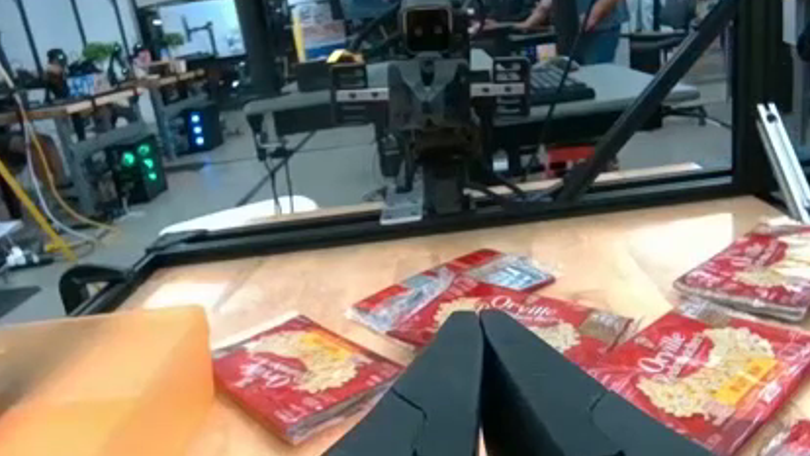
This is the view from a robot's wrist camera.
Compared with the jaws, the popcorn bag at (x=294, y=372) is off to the left.
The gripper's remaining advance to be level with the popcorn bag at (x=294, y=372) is 30.9 cm.
